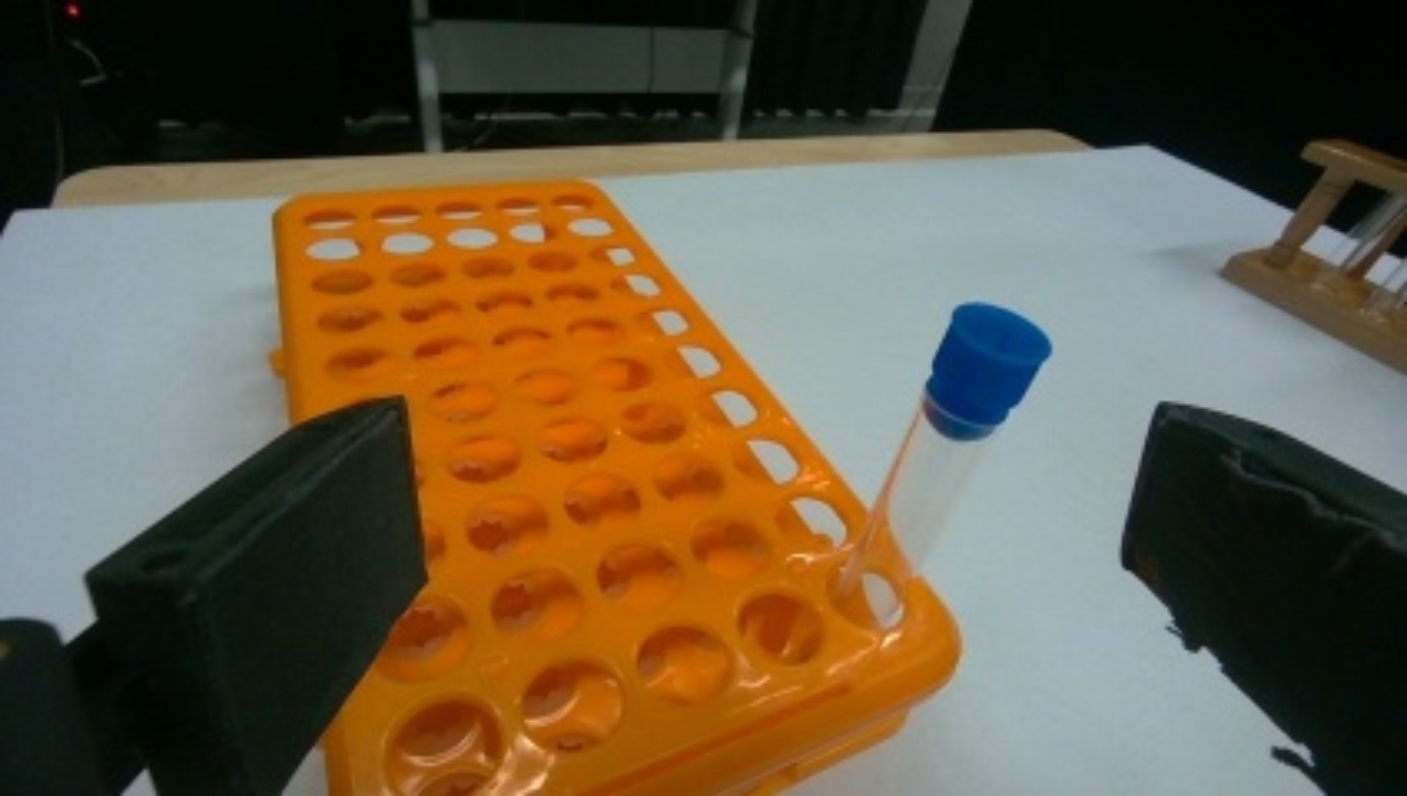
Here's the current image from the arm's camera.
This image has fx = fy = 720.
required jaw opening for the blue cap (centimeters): 1.4
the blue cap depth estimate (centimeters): 11.2
